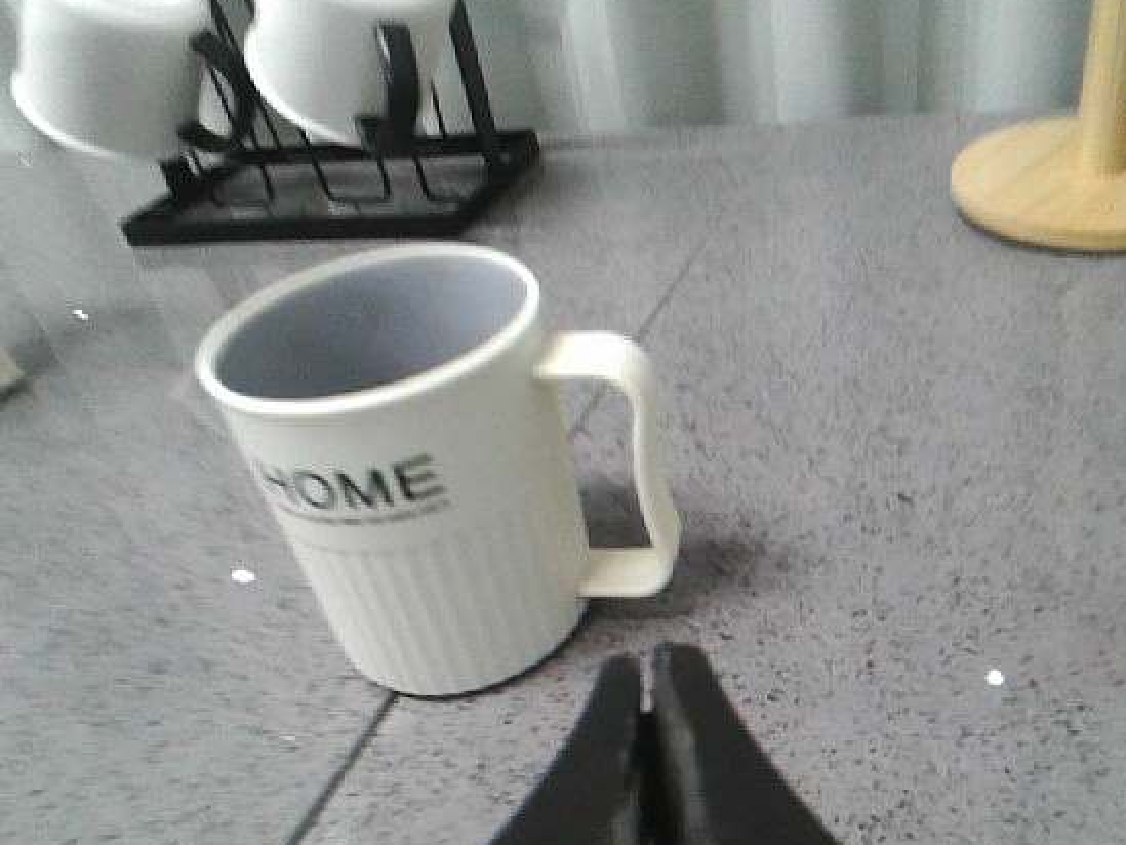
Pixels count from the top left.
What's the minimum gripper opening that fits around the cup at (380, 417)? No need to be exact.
10 cm
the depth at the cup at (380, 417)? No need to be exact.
21 cm
